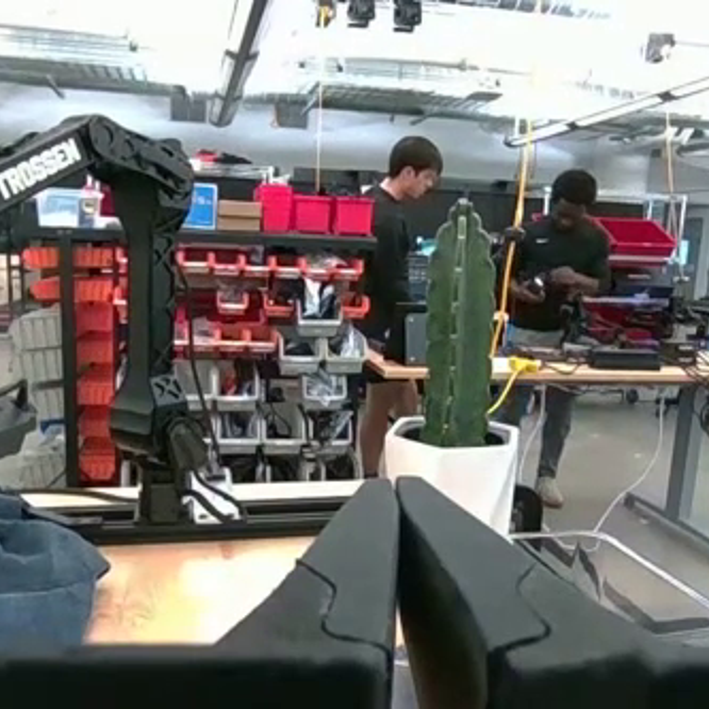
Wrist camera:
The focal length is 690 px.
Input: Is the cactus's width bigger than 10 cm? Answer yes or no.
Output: No
